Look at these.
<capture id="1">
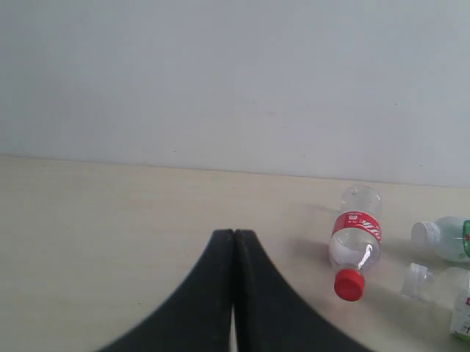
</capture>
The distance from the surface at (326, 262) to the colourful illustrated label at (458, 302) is 6.1 in.
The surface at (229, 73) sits 25.0 in from the camera.
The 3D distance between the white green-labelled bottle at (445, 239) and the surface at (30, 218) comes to 22.3 in.
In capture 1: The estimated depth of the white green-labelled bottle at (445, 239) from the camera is 19.3 in.
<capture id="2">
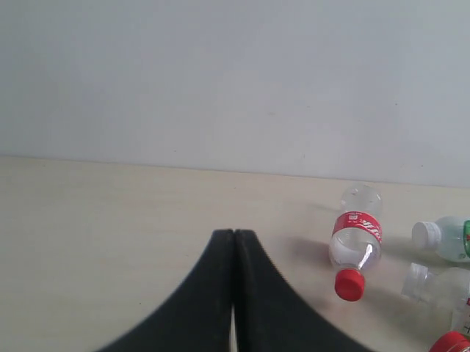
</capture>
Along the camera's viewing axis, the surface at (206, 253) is 3.8 in out.
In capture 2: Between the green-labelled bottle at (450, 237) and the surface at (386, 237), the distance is 3.5 in.
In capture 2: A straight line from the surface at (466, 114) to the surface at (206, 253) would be 29.9 in long.
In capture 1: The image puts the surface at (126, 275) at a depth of 16.6 in.
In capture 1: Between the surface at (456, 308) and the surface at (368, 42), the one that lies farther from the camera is the surface at (368, 42).
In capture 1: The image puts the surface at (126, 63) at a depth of 24.3 in.
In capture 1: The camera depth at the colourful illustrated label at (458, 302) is 17.1 in.
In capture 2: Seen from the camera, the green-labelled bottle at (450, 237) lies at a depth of 19.2 in.
